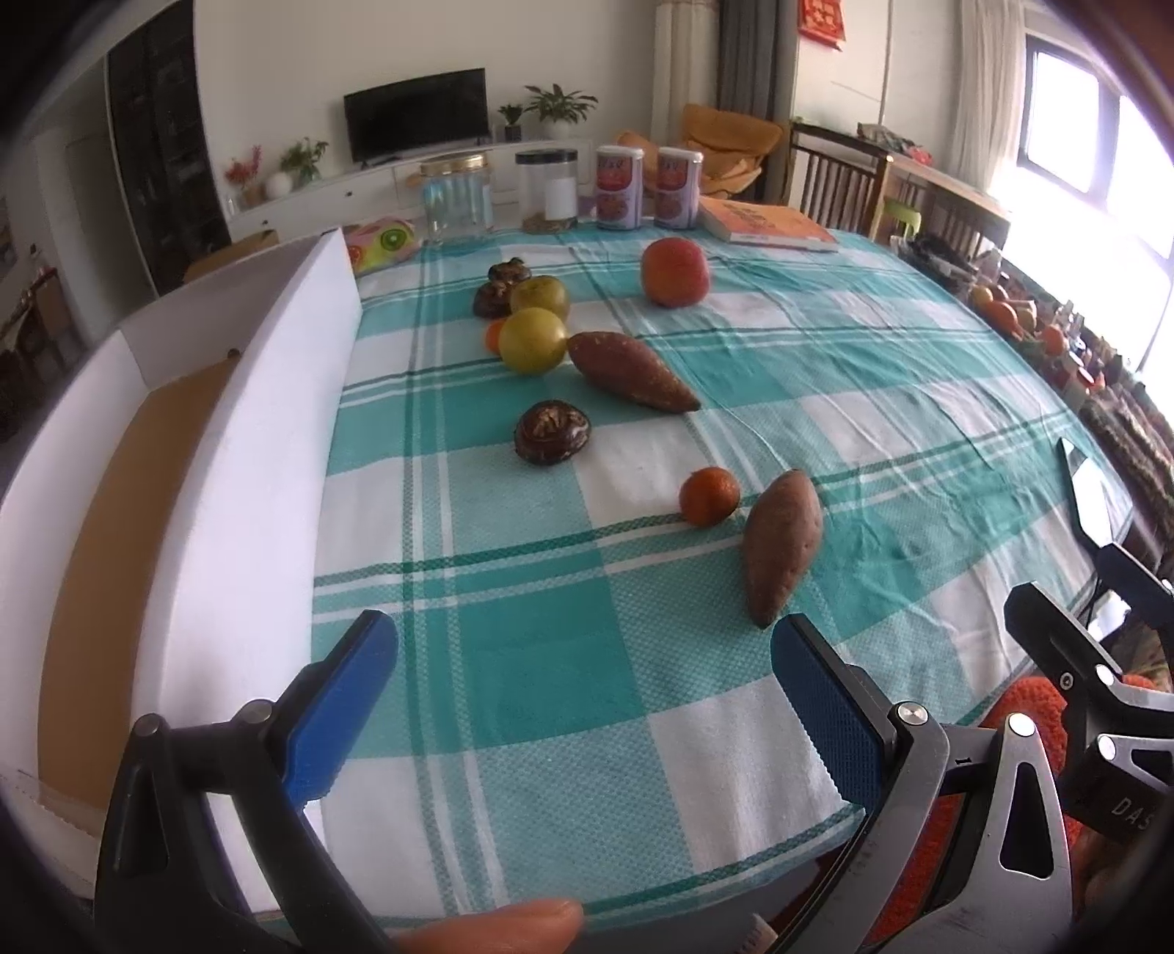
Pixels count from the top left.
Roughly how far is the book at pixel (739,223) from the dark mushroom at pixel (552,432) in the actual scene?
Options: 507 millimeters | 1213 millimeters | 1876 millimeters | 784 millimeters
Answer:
507 millimeters
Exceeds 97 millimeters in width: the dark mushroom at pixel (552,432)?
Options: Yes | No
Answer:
No
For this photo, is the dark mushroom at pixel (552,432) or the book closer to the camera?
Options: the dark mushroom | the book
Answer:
the dark mushroom
